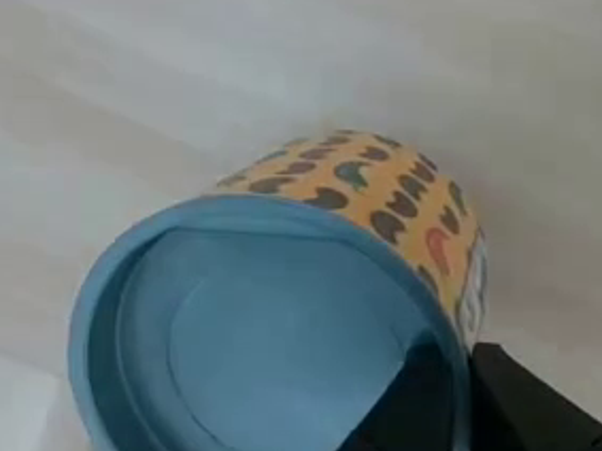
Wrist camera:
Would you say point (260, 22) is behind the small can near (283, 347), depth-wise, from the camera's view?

Yes.

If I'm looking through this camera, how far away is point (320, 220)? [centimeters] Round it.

10 centimeters.

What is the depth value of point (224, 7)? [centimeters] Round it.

17 centimeters.

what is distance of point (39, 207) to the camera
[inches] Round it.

7 inches.

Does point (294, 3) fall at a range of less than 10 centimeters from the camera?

No.

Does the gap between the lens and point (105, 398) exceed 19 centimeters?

No.

